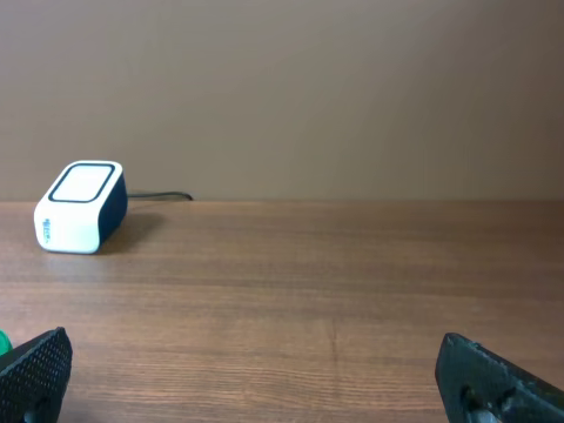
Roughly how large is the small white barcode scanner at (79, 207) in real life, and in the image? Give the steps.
Physical size ≈ 11.3 cm
Endpoints: (37, 207), (126, 207)
Apparent size = 126 − 37 = 89 px
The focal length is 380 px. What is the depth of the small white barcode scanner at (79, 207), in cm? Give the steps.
Distance = focal length × physical size ÷ apparent size = 380 × 11.3 ÷ 89 = 48.2 cm
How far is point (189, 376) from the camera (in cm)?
31.5
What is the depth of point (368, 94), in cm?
56.3
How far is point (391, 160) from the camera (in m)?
0.60
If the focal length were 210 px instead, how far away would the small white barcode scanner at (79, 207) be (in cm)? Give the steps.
Distance = focal length × physical size ÷ apparent size = 210 × 11.3 ÷ 89 = 26.7 cm
